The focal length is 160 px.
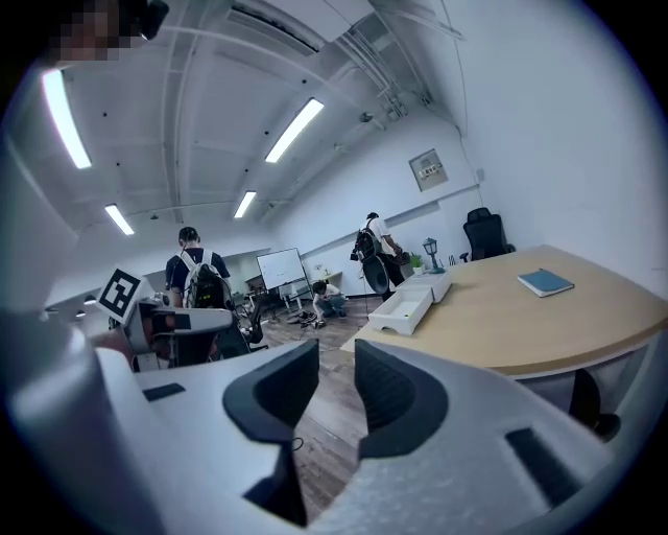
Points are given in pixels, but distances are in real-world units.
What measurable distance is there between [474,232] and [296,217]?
4.124 metres

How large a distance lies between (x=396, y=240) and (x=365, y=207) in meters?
0.868

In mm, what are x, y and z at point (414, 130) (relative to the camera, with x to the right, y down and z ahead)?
(1280, -2127, 1922)

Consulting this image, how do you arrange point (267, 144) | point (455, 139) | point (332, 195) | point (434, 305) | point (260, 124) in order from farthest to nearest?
point (332, 195) > point (267, 144) > point (260, 124) > point (455, 139) > point (434, 305)

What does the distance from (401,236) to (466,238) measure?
41.23 inches

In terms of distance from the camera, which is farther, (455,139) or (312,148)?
(312,148)

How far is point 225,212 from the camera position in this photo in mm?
4229

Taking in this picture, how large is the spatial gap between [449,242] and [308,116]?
103.33 inches

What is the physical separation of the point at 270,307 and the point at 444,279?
5288 mm

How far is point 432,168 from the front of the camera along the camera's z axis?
195.5cm

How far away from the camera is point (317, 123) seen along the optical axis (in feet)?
7.006

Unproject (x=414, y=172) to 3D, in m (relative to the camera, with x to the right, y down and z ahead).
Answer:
(1.270, -1.429, 2.155)

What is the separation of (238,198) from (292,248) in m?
2.179

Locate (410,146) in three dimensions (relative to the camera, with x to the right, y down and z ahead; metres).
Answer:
(1.218, -1.866, 2.058)

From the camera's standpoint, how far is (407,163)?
2.185m

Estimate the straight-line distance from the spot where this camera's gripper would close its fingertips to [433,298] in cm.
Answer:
64.1

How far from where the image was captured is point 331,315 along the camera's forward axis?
9.926 ft

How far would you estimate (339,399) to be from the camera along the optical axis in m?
1.015

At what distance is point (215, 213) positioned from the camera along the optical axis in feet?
13.184

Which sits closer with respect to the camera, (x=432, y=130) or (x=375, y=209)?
(x=432, y=130)

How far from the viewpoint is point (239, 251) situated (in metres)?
4.508

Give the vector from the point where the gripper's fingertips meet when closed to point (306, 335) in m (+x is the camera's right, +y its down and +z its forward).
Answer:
(-0.459, 1.138, 2.304)

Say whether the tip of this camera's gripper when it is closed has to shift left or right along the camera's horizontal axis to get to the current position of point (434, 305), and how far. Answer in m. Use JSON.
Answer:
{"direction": "right", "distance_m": 0.417}

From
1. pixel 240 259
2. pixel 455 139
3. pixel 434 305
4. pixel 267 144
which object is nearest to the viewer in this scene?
pixel 434 305

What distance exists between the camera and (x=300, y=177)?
323.2 centimetres

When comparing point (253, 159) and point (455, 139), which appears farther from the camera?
point (253, 159)

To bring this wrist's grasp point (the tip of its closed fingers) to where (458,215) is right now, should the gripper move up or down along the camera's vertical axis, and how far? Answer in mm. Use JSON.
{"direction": "up", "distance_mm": 737}
